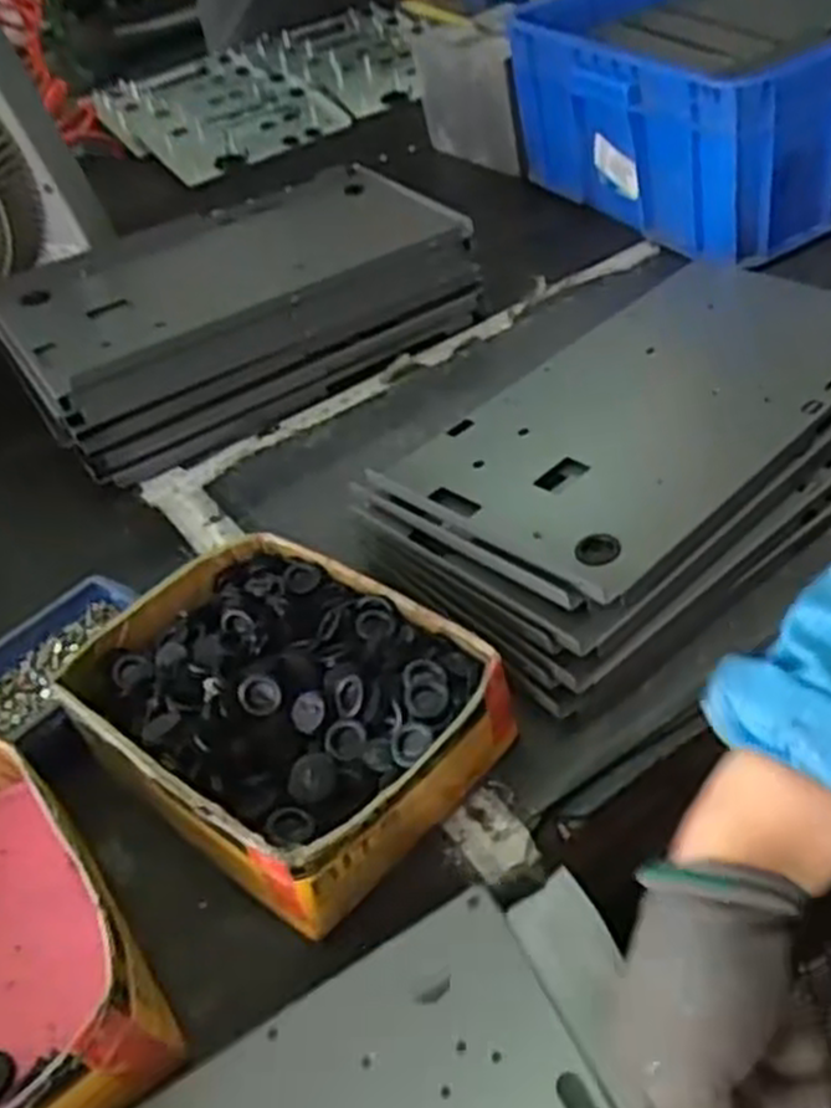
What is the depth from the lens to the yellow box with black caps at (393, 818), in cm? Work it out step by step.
Edge pixels: (154, 585), (429, 834)
True size across the line of sight ≈ 23.8 cm
Apparent size = √((429 − 154)² + (834 − 585)²) = 371 px
Focal length ≈ 990 px
Depth = focal length × true size / apparent size = 990 × 23.8 / 371 = 63.5 cm
